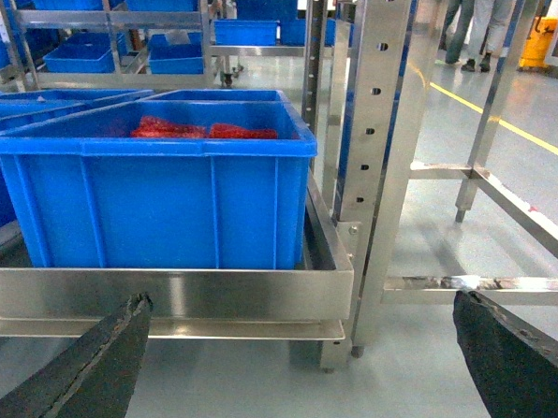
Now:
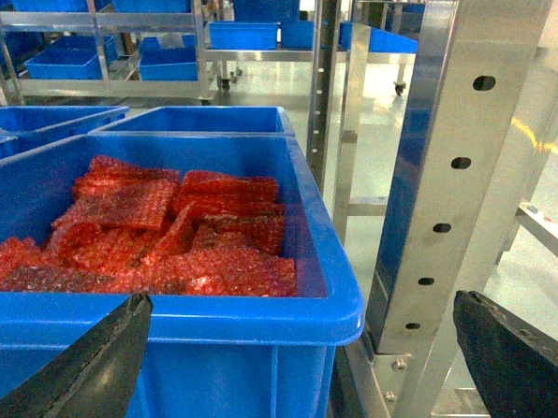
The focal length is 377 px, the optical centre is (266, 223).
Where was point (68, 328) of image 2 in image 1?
[188, 146]
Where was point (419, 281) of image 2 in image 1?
[361, 167]
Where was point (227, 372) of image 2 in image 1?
[254, 180]
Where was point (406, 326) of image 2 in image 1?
[355, 200]
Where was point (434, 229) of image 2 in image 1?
[366, 132]
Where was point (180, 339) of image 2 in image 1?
[235, 154]
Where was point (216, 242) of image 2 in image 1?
hidden
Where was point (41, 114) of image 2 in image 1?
[81, 95]
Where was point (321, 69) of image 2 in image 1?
[312, 57]
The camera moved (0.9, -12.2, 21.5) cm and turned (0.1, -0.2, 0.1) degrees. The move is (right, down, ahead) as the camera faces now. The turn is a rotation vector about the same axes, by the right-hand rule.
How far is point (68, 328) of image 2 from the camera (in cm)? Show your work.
In image 1: (188, 146)
Lens distortion: small
Corrected for the turn = (188, 146) rotated by (-0.1, 0.2, -0.1) degrees = (189, 147)
Disparity in y = 147 − 328 = -181 px
Pixels from centre = 147 − 223 = -76 px
Depth = (focal length × move down − pixels from centre × move ahead) ÷ disparity = (377 × (-12.2) − (-76) × 21.5) ÷ (-181) = (-4599.4 − (-1634)) ÷ (-181) = -2965.4 ÷ (-181) = 16.4 cm
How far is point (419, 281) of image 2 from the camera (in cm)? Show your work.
In image 1: (361, 167)
Lens distortion: small
Corrected for the turn = (361, 167) rotated by (-0.1, 0.2, -0.1) degrees = (362, 167)
Disparity in y = 167 − 281 = -114 px
Pixels from centre = 167 − 223 = -56 px
Depth = (focal length × move down − pixels from centre × move ahead) ÷ disparity = (377 × (-12.2) − (-56) × 21.5) ÷ (-114) = (-4599.4 − (-1204)) ÷ (-114) = -3395.4 ÷ (-114) = 29.8 cm
